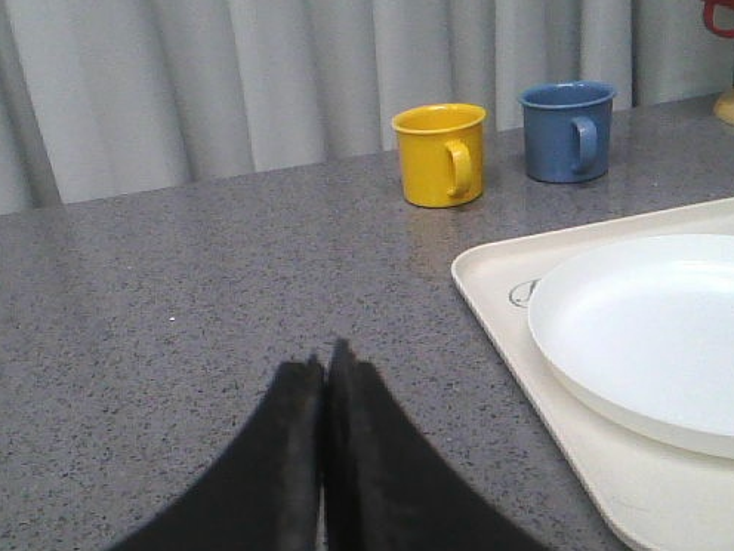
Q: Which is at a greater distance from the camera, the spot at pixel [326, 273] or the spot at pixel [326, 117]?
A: The spot at pixel [326, 117].
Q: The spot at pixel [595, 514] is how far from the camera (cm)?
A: 29.8 cm.
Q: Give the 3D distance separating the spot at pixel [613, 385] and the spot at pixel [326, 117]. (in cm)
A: 47.2 cm.
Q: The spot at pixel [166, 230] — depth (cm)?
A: 62.9 cm.
